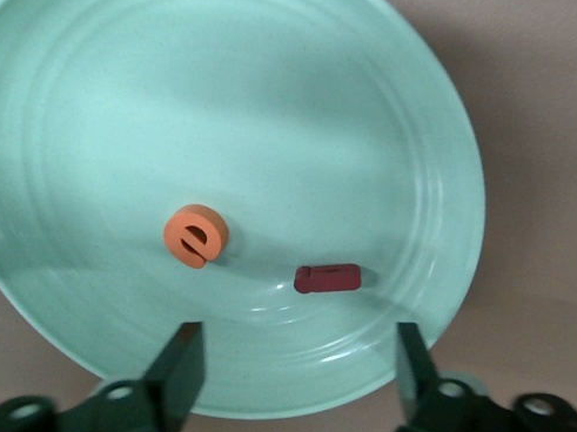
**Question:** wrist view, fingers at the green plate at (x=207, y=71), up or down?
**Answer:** up

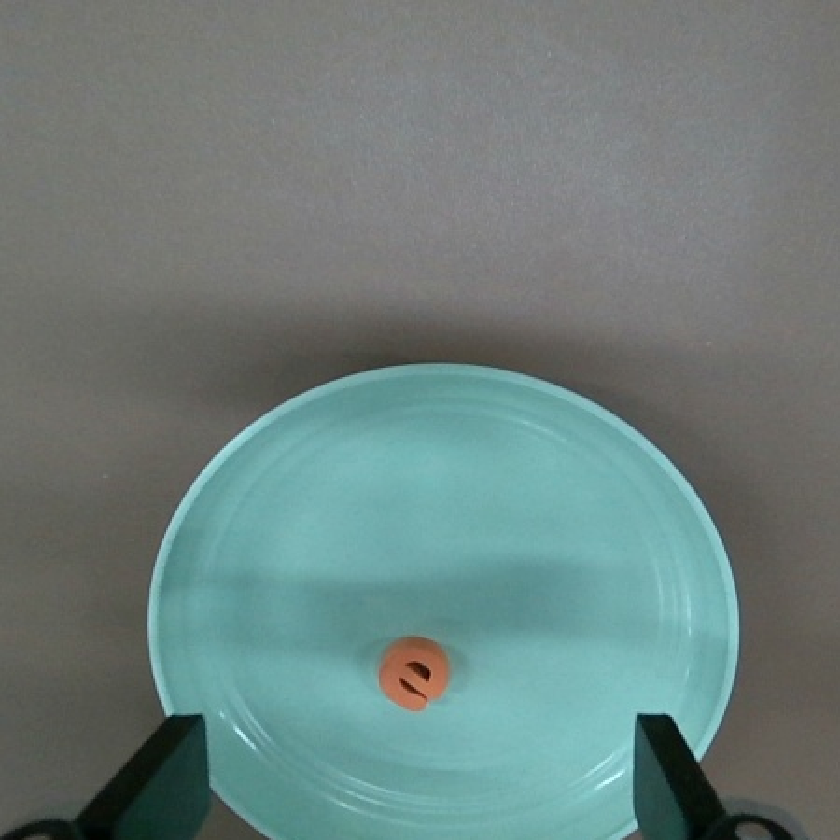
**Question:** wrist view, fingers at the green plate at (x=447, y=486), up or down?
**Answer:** up

